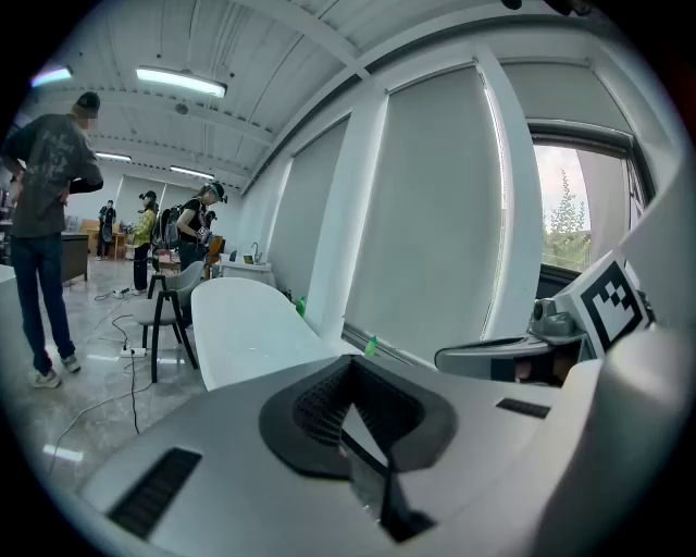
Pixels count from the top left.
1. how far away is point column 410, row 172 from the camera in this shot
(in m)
I'd estimate 0.839 metres.
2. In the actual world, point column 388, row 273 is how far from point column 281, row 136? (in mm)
Just about 2639 millimetres.
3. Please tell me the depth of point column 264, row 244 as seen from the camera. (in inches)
Roughly 87.4 inches from the viewpoint.
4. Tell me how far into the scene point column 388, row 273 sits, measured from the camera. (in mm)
About 884 millimetres from the camera.
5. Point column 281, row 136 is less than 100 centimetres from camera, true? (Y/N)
N
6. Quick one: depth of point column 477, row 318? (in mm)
It's 570 millimetres away.
